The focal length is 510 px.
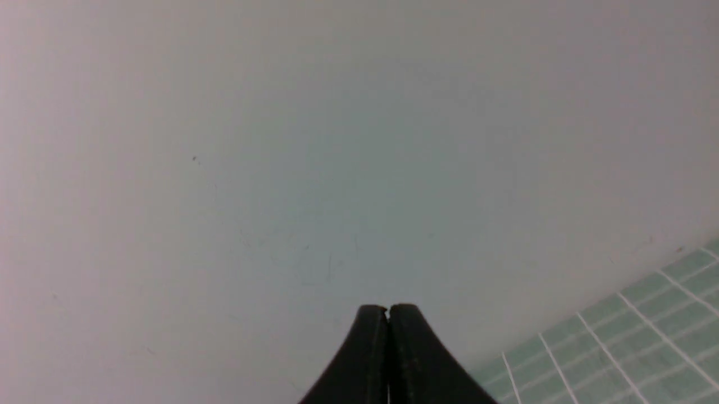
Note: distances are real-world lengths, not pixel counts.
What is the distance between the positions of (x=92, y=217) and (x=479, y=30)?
0.497 m

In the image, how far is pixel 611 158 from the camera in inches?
21.68

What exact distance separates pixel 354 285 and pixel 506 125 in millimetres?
254

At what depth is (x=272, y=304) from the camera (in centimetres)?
62.6

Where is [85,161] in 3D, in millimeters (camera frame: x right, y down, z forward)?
(-335, -58, 602)

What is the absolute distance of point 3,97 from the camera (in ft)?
1.935

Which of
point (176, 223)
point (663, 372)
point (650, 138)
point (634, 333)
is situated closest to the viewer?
point (663, 372)

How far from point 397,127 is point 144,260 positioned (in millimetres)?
347

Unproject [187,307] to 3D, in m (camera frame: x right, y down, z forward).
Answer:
(-0.227, 0.119, 0.635)

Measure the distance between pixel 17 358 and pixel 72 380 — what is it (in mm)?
78

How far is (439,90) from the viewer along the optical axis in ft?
1.821

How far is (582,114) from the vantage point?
54.3cm

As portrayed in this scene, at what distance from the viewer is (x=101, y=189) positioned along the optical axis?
1.995ft

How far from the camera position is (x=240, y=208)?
0.601 m

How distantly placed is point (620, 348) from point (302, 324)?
1.154 ft

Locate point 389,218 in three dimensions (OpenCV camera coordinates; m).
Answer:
(0.022, 0.009, 0.589)

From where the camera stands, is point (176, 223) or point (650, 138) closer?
point (650, 138)

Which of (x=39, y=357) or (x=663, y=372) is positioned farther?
(x=39, y=357)

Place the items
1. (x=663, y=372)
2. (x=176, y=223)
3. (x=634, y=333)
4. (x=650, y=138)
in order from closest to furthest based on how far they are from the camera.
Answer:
(x=663, y=372) → (x=634, y=333) → (x=650, y=138) → (x=176, y=223)

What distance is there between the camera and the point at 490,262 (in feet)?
1.933

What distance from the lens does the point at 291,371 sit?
0.645 m

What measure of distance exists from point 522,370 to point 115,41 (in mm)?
570
